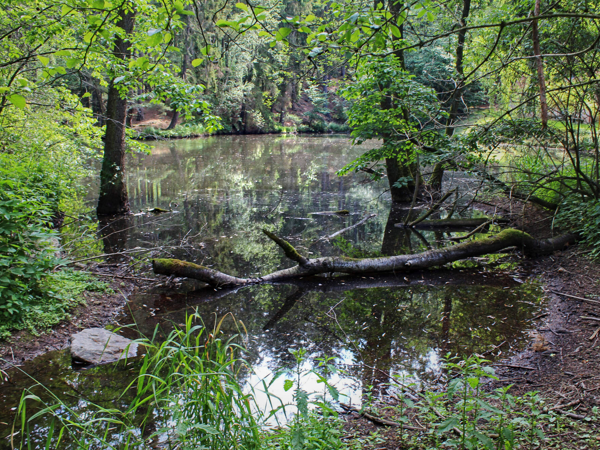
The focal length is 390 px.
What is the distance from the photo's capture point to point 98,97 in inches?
706

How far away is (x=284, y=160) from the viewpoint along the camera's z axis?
812 inches

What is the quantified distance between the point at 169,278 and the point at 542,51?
24.2 ft

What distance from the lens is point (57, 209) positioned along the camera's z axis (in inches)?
335

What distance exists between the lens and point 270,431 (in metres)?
2.95

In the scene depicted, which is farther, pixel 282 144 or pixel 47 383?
pixel 282 144

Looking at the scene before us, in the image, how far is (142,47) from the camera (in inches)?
212

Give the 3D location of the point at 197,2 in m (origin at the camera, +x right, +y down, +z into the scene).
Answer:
(-7.00, -15.25, 27.05)

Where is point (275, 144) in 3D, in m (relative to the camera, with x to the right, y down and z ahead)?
(-1.82, -5.93, 28.85)

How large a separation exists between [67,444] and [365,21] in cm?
365

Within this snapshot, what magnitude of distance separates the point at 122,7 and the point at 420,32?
555 inches

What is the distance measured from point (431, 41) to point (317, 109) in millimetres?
41061

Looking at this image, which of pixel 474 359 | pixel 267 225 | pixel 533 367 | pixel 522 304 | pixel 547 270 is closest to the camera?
pixel 474 359

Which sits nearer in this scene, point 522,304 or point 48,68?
point 48,68

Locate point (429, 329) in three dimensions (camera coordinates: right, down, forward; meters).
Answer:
(1.54, 1.24, 4.60)

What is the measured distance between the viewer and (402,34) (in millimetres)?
11935

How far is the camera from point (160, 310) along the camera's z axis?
525cm

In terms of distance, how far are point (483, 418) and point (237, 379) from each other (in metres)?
2.09

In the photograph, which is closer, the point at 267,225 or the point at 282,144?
the point at 267,225

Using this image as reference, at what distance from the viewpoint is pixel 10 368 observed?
3.95 metres

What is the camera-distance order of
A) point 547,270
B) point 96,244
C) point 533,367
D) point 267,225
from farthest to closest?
1. point 267,225
2. point 96,244
3. point 547,270
4. point 533,367

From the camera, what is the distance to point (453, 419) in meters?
2.18

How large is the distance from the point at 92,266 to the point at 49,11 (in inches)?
189
